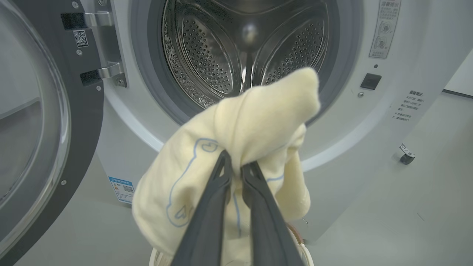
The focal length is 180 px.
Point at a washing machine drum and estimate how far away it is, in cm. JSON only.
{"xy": [219, 47], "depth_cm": 60.7}
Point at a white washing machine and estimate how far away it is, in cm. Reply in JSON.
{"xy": [99, 54], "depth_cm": 25.7}
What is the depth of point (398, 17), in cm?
21.6
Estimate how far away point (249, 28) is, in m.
0.566
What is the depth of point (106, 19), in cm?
25.2
